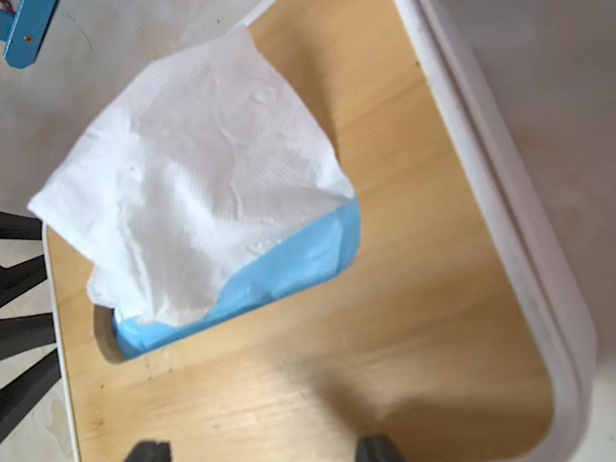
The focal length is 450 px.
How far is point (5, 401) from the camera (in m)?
0.210
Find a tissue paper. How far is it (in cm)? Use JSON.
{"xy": [202, 169], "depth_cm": 11.2}
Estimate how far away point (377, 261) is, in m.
0.100
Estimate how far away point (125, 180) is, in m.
0.115
